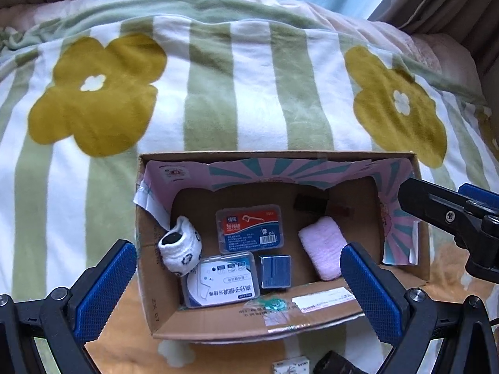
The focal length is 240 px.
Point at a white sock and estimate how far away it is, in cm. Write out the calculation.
Location: (181, 245)
Opposite edges: (165, 234), (199, 261)
Size in pixels = sqrt((199 - 165)**2 + (261 - 234)**2) = 43 px
True size ~ 4.5 cm
Depth = focal length * true size / size in pixels = 240 * 4.5 / 43 = 25.1 cm
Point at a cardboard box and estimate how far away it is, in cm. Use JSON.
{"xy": [179, 184], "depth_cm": 27.5}
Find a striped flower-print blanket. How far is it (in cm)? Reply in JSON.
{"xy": [34, 140], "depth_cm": 28.0}
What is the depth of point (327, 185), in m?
0.31
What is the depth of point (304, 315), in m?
0.21
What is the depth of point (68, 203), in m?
0.27
